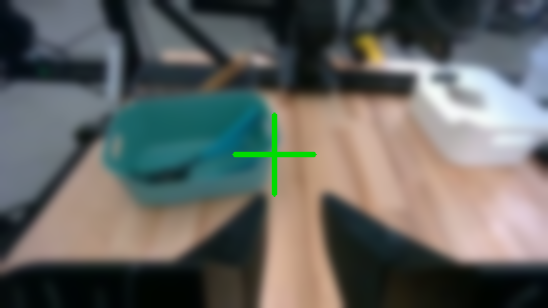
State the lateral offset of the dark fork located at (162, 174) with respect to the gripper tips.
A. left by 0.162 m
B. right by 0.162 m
A.
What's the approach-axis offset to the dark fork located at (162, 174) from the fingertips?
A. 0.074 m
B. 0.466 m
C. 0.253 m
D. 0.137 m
C.
